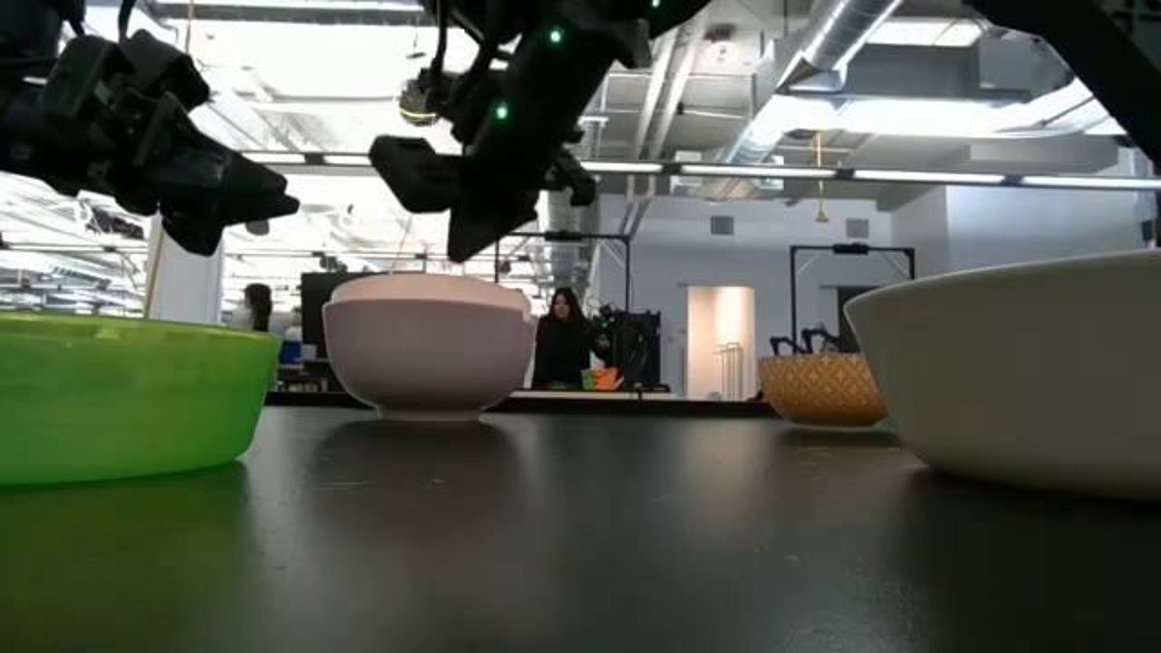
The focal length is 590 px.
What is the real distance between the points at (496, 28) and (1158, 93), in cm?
41.4
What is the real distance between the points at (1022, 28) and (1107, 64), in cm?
5.7
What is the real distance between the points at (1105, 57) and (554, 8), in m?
0.352
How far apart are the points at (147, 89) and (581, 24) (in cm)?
29.1
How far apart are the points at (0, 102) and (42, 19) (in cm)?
6.2
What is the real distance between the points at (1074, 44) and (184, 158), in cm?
58.1
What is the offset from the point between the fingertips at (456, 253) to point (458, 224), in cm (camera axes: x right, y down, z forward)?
0.8, -1.8, -3.0
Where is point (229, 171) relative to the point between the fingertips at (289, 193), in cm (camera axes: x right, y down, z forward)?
-2.4, -0.7, -3.0
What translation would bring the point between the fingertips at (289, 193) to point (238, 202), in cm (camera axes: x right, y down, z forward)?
-3.9, 0.5, 0.6
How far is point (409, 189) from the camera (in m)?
0.351
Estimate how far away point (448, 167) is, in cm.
36.5
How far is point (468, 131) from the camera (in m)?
0.405
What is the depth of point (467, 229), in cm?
44.1
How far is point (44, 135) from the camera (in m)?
0.361
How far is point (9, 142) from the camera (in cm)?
36.1
